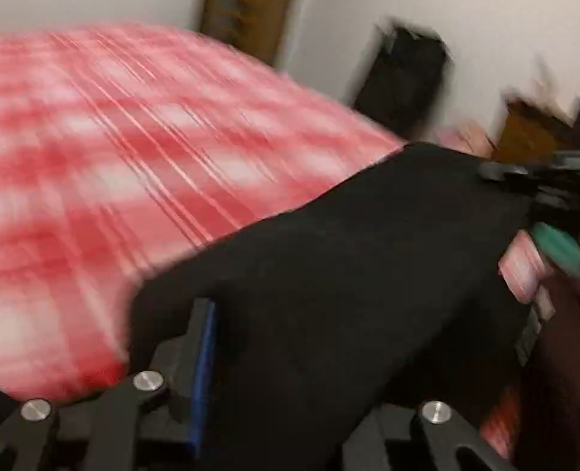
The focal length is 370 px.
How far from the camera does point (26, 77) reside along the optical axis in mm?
550

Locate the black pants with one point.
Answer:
(340, 265)

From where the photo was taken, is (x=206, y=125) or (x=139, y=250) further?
(x=206, y=125)

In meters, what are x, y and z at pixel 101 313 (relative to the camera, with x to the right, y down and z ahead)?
(-0.137, 0.059, 0.242)

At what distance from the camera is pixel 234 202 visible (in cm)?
40.2

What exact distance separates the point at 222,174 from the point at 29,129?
0.29 meters

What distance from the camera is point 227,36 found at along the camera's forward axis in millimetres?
2281

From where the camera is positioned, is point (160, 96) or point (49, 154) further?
point (160, 96)

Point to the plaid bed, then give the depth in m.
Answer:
(9, 181), 0.318 m

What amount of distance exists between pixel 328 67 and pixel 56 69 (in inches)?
92.72

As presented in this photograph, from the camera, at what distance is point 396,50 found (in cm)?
203.4

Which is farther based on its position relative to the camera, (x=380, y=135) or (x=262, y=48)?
(x=262, y=48)

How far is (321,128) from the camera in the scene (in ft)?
2.24

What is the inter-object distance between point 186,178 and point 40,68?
21.51 inches

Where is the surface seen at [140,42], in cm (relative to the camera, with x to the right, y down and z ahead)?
(-43.9, -58.8, 94.0)

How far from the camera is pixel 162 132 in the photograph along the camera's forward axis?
0.49 m

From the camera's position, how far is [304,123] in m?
0.68

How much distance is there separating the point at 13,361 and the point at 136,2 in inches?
92.84

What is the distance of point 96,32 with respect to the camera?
3.243ft
